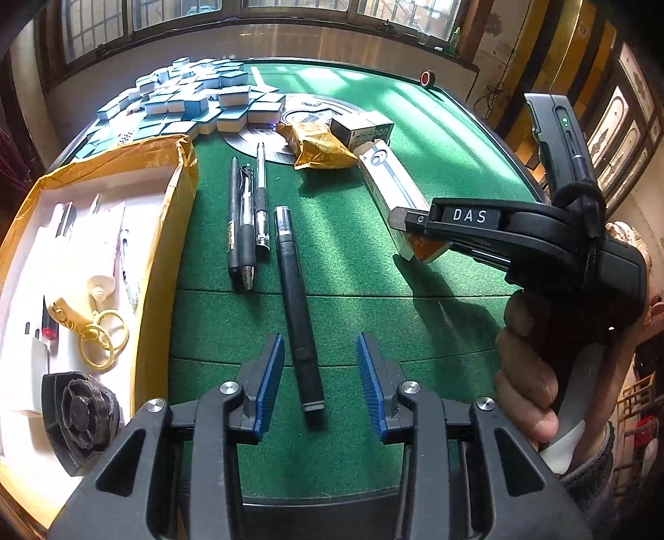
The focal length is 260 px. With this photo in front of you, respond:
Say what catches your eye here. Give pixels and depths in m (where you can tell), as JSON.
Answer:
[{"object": "gold key ring", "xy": [100, 337]}, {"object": "yellow-taped cardboard tray", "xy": [166, 233], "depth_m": 0.134}]

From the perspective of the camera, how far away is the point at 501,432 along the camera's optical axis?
0.051 meters

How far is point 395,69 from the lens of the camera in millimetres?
1008

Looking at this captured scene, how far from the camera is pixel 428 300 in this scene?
0.185 m

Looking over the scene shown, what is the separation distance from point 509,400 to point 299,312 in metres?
0.135

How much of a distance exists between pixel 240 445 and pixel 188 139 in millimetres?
233

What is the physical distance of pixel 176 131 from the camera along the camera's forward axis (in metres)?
0.239

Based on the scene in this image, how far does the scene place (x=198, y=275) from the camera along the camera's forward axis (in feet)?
0.560

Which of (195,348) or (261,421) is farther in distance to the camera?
(195,348)

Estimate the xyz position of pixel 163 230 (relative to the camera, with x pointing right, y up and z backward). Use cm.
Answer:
(-9.1, 2.5, -12.8)

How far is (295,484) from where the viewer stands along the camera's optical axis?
11.0 centimetres

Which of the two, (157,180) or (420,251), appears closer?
(420,251)

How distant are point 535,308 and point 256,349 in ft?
0.531

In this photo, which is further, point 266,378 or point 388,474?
point 388,474

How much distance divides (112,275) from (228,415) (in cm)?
13.8

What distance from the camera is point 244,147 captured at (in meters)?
0.258

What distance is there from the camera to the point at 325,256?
193 mm

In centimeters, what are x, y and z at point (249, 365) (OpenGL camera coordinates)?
(-2.8, -3.6, -9.4)
